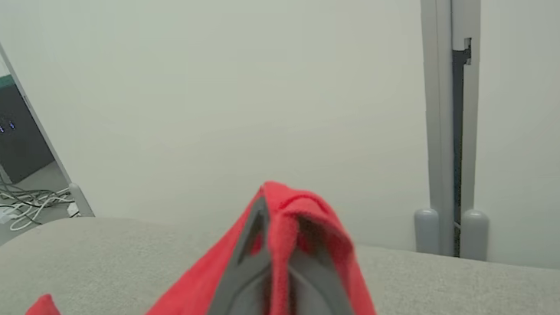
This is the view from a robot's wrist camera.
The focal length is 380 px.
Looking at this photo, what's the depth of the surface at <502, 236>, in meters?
0.574
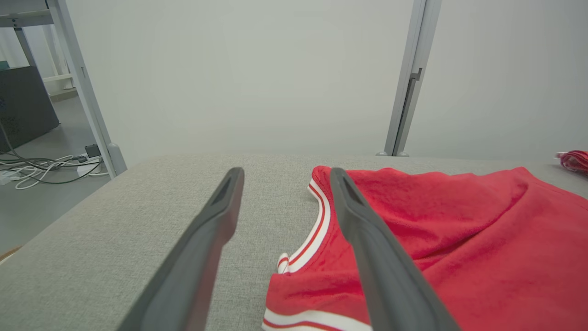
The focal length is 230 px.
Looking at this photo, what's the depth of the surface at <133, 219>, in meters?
0.290
